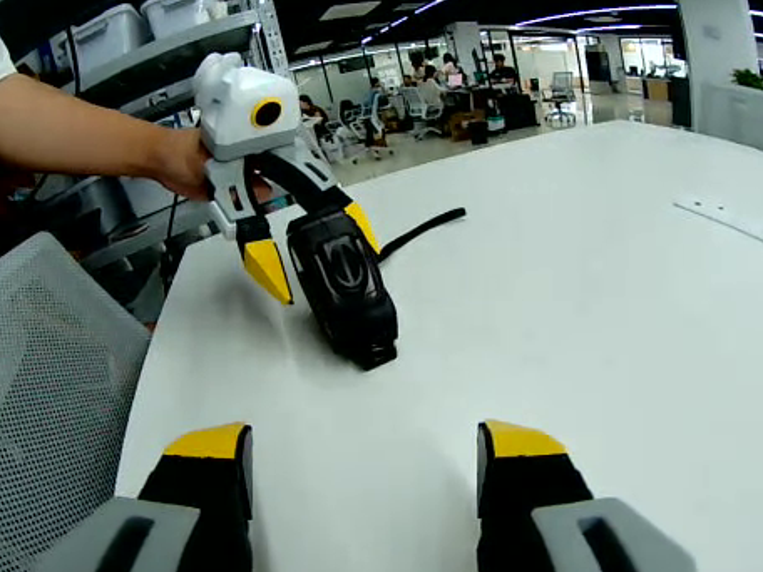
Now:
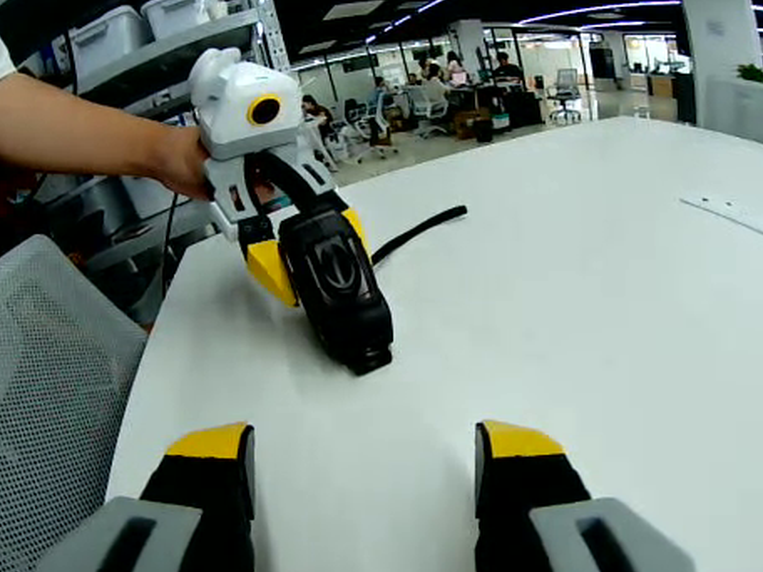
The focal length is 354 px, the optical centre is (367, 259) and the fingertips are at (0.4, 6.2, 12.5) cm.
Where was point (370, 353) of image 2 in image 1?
[376, 349]
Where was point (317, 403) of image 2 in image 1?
[318, 402]
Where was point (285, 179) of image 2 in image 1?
[289, 180]
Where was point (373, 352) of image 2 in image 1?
[378, 348]
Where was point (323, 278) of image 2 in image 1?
[333, 277]
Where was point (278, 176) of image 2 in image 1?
[281, 177]
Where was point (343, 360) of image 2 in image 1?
[350, 355]
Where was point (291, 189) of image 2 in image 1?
[297, 190]
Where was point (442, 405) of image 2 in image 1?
[443, 405]
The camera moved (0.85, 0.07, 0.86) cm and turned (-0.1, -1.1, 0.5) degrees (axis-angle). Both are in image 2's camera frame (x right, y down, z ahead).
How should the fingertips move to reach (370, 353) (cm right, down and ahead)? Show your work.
Same point in image 1: (376, 349)
Lens distortion: small
Corrected for the turn = (376, 349) rotated by (0.1, 1.1, -0.5) degrees = (384, 348)
Disparity in x = 384 − 370 = 14 px
Pixels from centre = 384 − 367 = 17 px
Depth = (focal length × move right − pixels from centre × move ahead) ÷ disparity = (354 × 0.85 − 17 × 0.86) ÷ 14 = (300.9 − 14.62) ÷ 14 = 286.28 ÷ 14 = 20.4 cm
Right of the camera ≈ 0.2 cm
Down from the camera ≈ 5.6 cm
From the fingertips = (right, down, depth) − fingertips = (0.2, 5.6, 20.4) − (0.4, 6.2, 12.5) = (-0.2, -0.6, 7.9) cm
Between the fingers? no
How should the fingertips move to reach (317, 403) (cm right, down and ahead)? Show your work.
Same point in image 1: (318, 402)
Lens distortion: small
Corrected for the turn = (318, 402) rotated by (0.1, 1.1, -0.5) degrees = (326, 401)
Disparity in x = 326 − 317 = 9 px, too small to triangulate
Depth ≈ 18.8 cm
Right of the camera ≈ -2.9 cm
Down from the camera ≈ 8.2 cm
From the fingertips = (right, down, depth) − fingertips = (-2.9, 8.2, 18.8) − (0.4, 6.2, 12.5) = (-3.3, 2.0, 6.3) cm
Between the fingers? no
